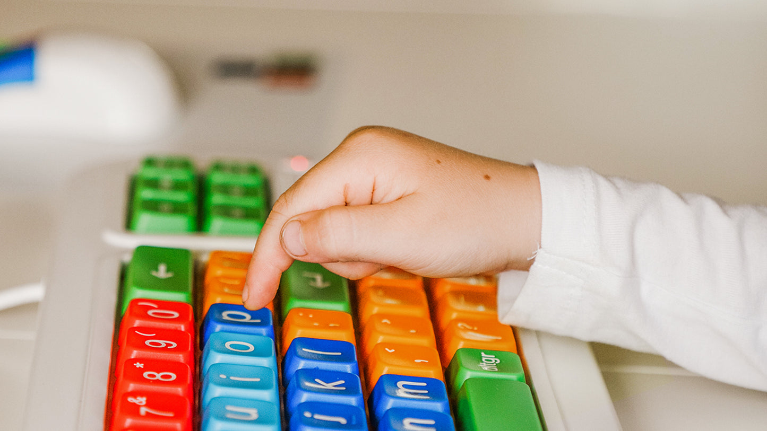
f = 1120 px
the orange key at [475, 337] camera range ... 0.316 meters
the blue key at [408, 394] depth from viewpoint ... 0.291 meters
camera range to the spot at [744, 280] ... 0.340 meters
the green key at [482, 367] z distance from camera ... 0.305 meters
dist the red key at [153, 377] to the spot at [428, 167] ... 0.104 meters
